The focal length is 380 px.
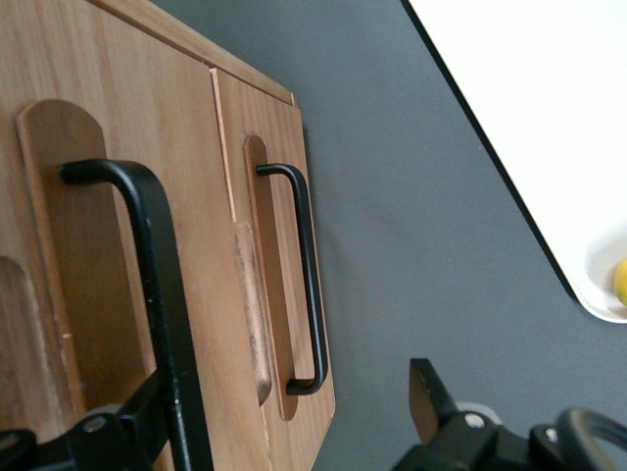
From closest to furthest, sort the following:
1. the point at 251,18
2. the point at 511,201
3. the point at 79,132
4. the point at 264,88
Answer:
the point at 79,132 < the point at 264,88 < the point at 511,201 < the point at 251,18

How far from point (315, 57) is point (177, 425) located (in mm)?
343

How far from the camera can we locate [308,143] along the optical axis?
383 mm

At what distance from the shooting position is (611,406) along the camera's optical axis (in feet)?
1.11

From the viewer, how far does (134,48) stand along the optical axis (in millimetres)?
167

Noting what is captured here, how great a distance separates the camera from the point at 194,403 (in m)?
0.13

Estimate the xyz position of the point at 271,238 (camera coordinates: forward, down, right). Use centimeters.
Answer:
(27.5, 0.2, -3.4)

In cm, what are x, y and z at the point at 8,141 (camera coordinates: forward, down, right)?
(11.2, -2.8, -9.3)

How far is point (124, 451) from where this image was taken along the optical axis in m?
0.08

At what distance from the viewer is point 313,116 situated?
377 millimetres

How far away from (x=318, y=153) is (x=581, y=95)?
0.754ft

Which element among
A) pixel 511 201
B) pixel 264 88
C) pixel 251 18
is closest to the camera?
pixel 264 88

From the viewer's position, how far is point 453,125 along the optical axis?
0.34 m

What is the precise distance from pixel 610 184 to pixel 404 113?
18.2cm

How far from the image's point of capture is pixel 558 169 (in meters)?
0.32

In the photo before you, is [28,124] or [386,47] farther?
[386,47]

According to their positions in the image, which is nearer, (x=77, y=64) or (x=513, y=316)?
(x=77, y=64)

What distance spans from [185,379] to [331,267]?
0.912ft

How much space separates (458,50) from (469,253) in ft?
0.59

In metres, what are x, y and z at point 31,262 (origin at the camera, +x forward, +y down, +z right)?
(0.115, 0.008, -0.088)

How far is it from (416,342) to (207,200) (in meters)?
0.27

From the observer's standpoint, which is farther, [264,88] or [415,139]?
[415,139]

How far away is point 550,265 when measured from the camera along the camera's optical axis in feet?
1.10
